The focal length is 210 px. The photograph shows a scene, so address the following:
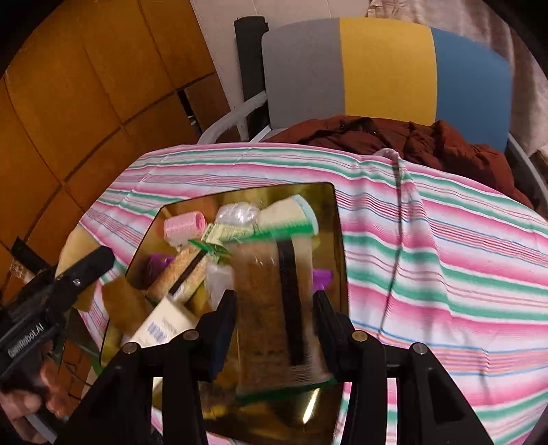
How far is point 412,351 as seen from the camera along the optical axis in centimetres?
6.3

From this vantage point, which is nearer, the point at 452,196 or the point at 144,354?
the point at 144,354

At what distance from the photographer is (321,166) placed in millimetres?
354

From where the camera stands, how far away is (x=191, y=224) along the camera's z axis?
29.4 cm

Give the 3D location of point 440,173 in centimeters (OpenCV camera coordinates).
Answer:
(31.5, -12.6, 29.0)

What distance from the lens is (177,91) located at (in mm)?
873

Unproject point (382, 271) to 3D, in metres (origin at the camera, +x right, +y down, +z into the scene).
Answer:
(0.122, 0.036, 0.212)

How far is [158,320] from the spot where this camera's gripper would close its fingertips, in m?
0.121

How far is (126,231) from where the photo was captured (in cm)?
39.4

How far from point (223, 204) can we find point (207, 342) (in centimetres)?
24.9

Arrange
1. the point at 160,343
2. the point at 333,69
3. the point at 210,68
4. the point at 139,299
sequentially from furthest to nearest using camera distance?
the point at 210,68, the point at 333,69, the point at 139,299, the point at 160,343

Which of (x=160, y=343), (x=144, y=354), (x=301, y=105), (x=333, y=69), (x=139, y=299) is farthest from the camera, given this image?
(x=301, y=105)

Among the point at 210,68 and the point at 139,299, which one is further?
the point at 210,68

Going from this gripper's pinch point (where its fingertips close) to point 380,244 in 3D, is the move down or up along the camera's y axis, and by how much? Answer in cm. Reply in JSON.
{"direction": "up", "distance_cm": 3.0}

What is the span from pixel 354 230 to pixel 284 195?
10.3 centimetres

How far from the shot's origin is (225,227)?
27.2 cm

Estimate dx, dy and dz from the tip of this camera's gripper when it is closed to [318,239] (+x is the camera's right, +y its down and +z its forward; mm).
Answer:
(56, -37, 134)

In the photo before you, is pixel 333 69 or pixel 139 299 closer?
pixel 139 299

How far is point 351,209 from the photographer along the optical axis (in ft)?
0.922

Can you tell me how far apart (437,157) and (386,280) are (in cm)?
51.8

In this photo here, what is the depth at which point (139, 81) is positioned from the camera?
65.8 centimetres

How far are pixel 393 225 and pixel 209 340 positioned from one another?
259 mm

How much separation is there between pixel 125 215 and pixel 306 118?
812mm

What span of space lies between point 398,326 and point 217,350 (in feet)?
0.609

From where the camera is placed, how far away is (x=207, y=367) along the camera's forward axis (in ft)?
0.210

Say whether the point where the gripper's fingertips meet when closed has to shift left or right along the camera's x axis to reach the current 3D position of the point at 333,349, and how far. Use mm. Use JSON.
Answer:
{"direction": "right", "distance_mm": 23}

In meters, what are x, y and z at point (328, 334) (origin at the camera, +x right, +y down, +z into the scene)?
(0.024, 0.042, 0.085)
